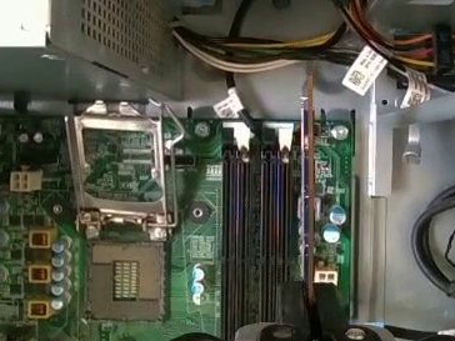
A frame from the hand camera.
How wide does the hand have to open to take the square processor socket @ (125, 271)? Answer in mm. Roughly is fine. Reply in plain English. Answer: The physical width of the square processor socket @ (125, 271) comes out to 40 millimetres.
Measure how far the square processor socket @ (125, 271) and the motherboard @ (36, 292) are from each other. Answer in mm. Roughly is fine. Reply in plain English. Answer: The direct distance between the square processor socket @ (125, 271) and the motherboard @ (36, 292) works out to 50 millimetres.
